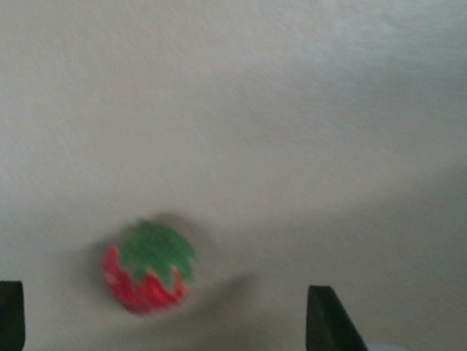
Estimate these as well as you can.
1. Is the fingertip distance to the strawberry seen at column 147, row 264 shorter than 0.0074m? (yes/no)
no
